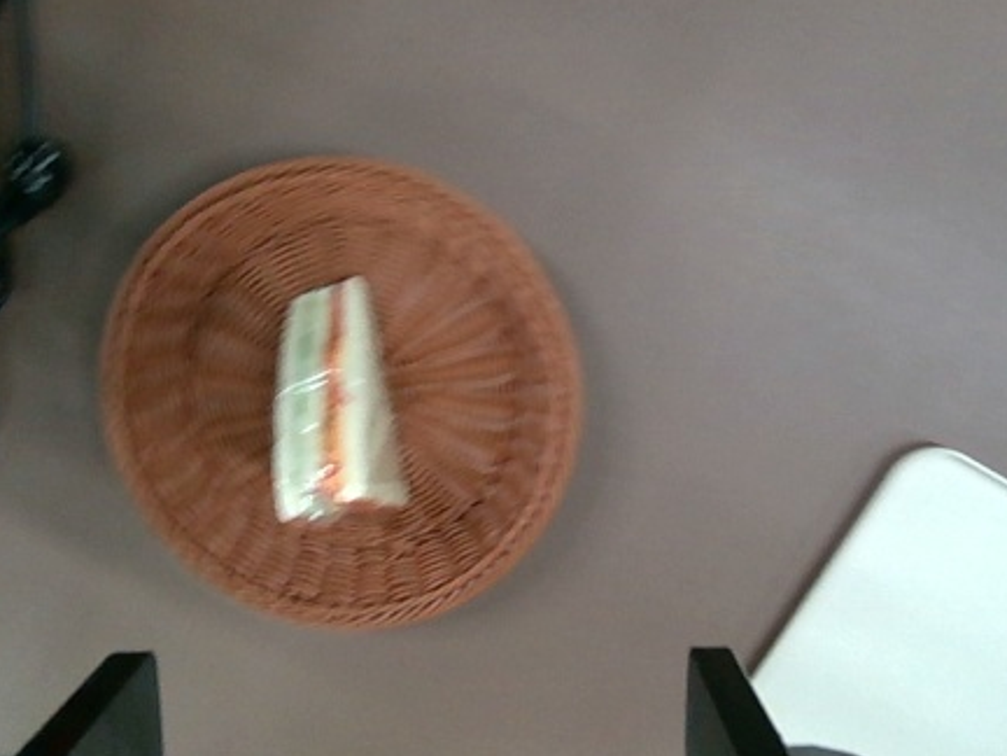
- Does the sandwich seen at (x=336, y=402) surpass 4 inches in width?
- no
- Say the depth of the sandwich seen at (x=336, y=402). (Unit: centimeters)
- about 51.3 centimeters
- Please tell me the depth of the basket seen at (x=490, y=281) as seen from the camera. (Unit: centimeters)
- about 56.1 centimeters
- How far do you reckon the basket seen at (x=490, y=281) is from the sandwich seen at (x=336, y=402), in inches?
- about 4.8 inches
